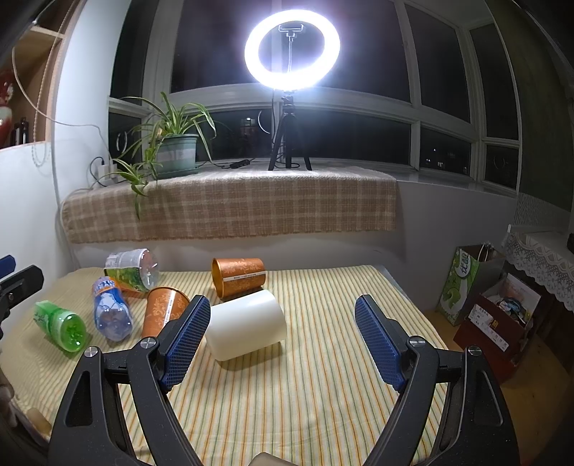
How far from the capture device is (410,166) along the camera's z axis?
1204 mm

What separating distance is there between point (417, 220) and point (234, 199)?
17.98 inches

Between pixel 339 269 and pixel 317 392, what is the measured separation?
0.295 metres

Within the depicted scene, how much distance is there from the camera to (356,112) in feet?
3.521

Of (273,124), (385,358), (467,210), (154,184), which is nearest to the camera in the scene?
(385,358)

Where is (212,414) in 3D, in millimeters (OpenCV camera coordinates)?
(-75, 185, 169)

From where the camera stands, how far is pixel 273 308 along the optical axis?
25.0cm

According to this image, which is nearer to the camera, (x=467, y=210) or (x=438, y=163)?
(x=467, y=210)

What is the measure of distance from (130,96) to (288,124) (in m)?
1.028

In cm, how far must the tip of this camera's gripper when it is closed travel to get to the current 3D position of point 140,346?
8.5

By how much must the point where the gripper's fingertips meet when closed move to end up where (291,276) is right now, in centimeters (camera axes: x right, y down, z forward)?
(1.7, 3.9, 31.0)

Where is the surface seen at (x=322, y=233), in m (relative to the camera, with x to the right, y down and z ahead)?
(0.089, -0.012, 0.490)

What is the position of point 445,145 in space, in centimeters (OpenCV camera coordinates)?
(115.3, -65.9, 115.0)

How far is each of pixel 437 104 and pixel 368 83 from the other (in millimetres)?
556

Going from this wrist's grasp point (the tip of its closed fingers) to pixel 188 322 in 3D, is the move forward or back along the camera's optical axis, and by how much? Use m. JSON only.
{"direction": "back", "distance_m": 0.040}

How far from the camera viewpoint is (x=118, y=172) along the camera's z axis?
1.089ft

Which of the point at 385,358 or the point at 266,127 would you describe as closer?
the point at 385,358

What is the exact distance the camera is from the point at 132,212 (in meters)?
0.429

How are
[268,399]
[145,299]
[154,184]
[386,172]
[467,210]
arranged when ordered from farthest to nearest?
[386,172] → [467,210] → [154,184] → [145,299] → [268,399]

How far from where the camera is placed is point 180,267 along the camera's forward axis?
490 mm

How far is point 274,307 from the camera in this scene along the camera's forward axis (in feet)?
0.824

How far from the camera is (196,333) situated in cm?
9.5

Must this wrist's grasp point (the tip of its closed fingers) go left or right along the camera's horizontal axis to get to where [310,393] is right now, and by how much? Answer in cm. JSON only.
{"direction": "right", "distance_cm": 2.9}

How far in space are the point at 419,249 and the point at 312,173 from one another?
37.2cm

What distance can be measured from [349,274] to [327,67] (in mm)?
482

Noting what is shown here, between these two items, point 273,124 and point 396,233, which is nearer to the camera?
point 396,233

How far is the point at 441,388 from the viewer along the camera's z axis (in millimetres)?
169
